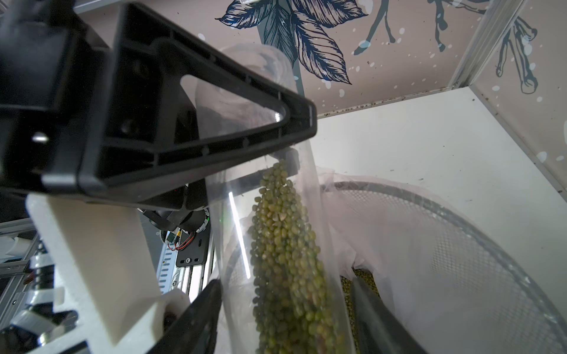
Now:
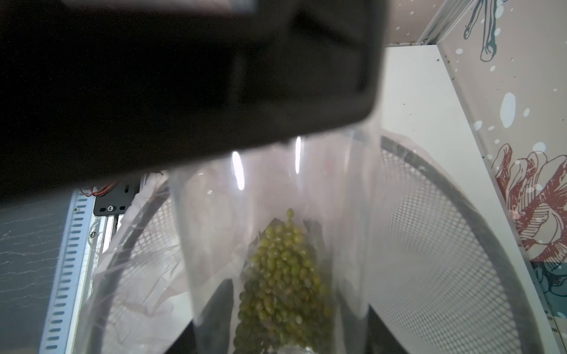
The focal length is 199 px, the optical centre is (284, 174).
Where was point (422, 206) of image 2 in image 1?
[454, 247]
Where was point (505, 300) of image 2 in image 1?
[556, 339]
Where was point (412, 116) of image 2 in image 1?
[455, 157]
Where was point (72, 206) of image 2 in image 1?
[161, 259]
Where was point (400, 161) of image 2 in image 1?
[421, 208]
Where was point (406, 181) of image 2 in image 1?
[433, 225]
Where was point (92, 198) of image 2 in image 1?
[175, 252]
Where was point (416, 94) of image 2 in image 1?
[456, 135]
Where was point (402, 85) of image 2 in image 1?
[439, 128]
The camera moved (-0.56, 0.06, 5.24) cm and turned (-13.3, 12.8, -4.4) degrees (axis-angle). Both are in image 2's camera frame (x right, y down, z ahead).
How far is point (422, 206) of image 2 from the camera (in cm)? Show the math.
In image 1: (454, 247)
Lens distortion: small
With the camera's turn undone = (454, 247) rotated by (13.3, -12.8, 4.4) degrees = (379, 200)
Disparity in x = 379 - 422 = -43 px
Pixels from centre = 379 - 284 = 95 px
Depth = (focal length * move right - pixels from centre * move ahead) / disparity = (199 * (-0.56) - 95 * 5.24) / (-43) = (-111.44 - 497.8) / (-43) = -609.24 / (-43) = 14.2 cm
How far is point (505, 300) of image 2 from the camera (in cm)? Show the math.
In image 1: (556, 339)
Lens distortion: small, but non-square pixels can throw off triangulation
Estimated depth ≈ 11.4 cm
